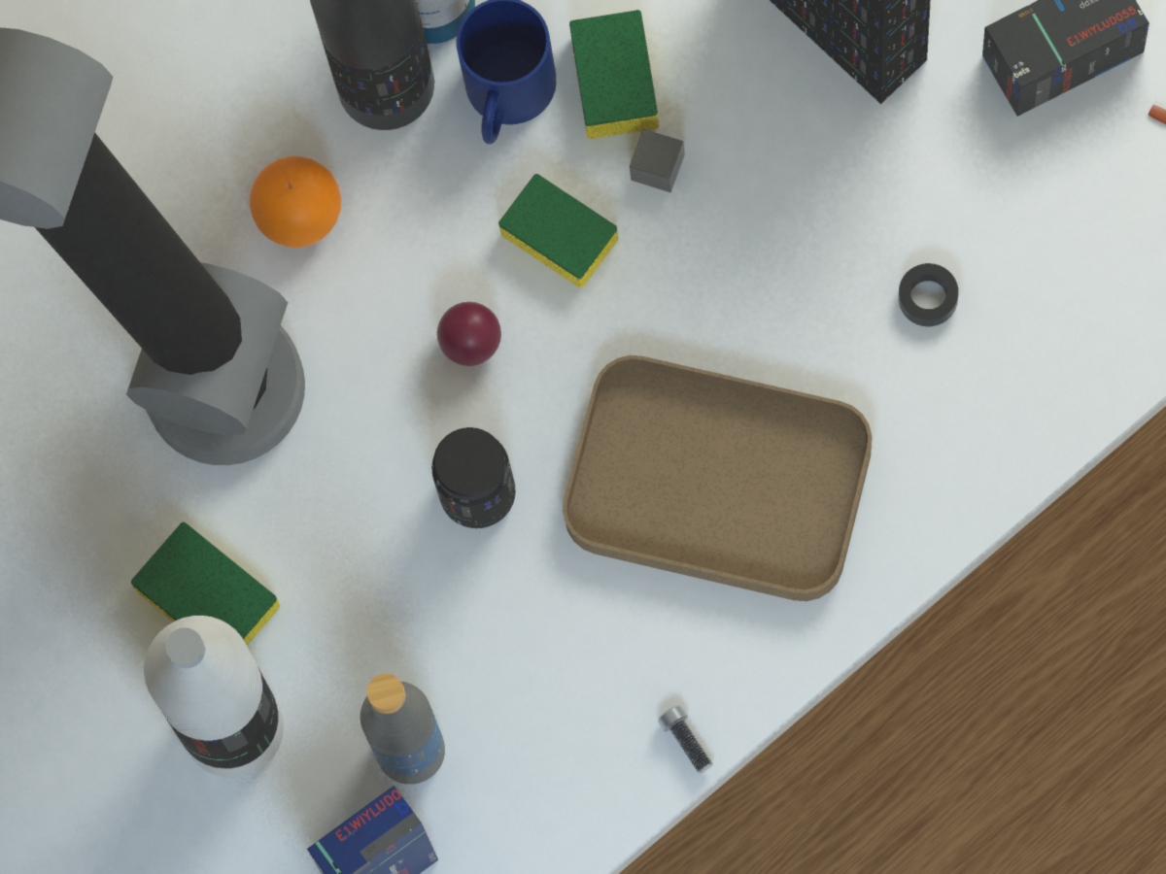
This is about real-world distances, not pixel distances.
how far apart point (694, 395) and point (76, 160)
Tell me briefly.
Just about 0.77 m.

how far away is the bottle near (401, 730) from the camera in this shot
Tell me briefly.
Somewhere near 3.76 m.

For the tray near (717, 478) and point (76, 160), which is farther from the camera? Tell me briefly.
It would be the tray near (717, 478).

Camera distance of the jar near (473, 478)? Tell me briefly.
It's 3.88 m away.

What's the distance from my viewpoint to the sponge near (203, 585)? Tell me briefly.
Close to 3.94 m.

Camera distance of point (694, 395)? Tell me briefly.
I'd say 3.99 m.

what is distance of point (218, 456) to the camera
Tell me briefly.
Roughly 3.97 m.

